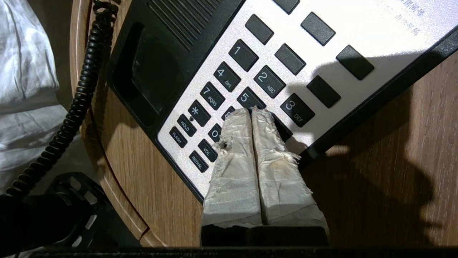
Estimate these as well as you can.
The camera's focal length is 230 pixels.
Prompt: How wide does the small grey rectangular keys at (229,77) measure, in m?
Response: 0.011 meters

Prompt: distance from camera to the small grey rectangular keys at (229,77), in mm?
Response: 136 millimeters

